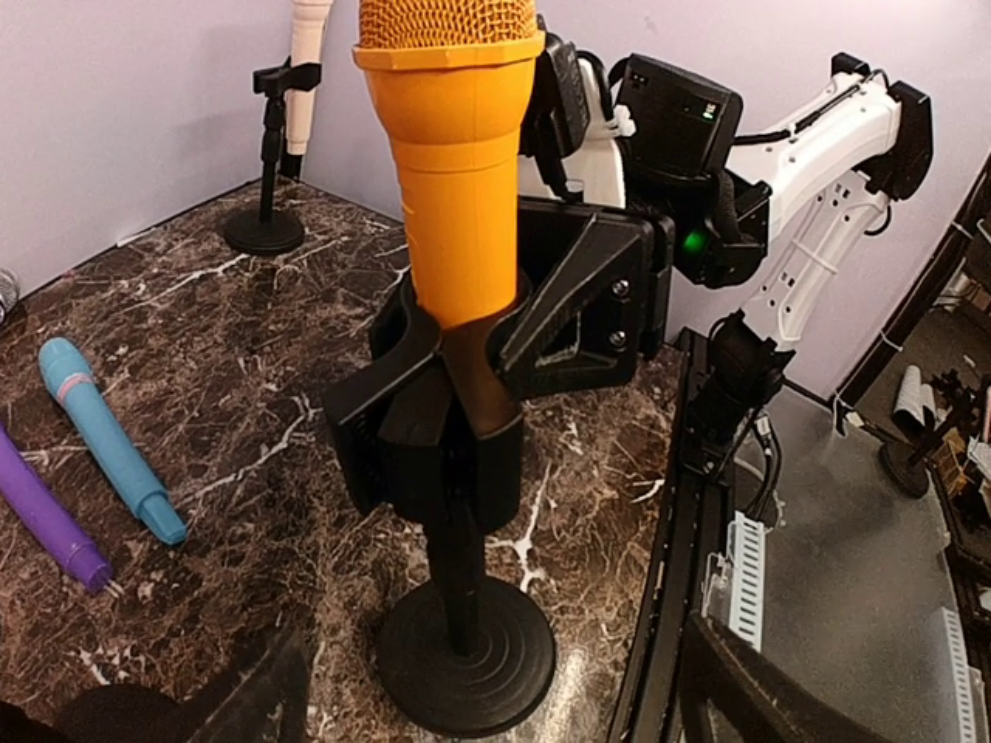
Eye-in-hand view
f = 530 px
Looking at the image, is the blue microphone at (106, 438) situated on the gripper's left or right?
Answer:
left
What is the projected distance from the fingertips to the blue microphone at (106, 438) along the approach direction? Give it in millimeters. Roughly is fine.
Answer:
222
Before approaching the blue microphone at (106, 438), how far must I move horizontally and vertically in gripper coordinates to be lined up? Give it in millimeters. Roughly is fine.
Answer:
292 left, 94 down
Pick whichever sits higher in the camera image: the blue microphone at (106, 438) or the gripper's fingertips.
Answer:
the blue microphone at (106, 438)
